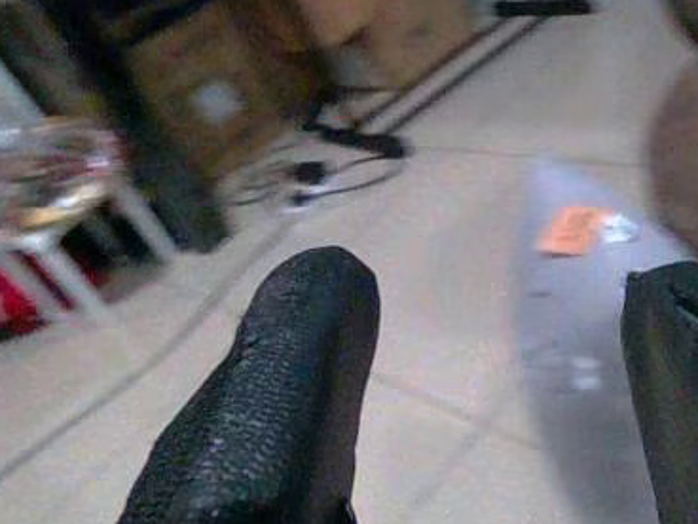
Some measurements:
[request] please estimate depth for the surface at column 230, row 395
I need it in cm. Tell me briefly.
[reply] Depth: 6.7 centimeters.
[request] How far away does the surface at column 452, row 414 sit from the point where this was shot? I need it in cm. Tell me briefly.
[reply] I'd estimate 104.7 centimeters.
[request] the camera and the surface at column 670, row 122 less than 31 centimeters apart? Yes or no?
[reply] No
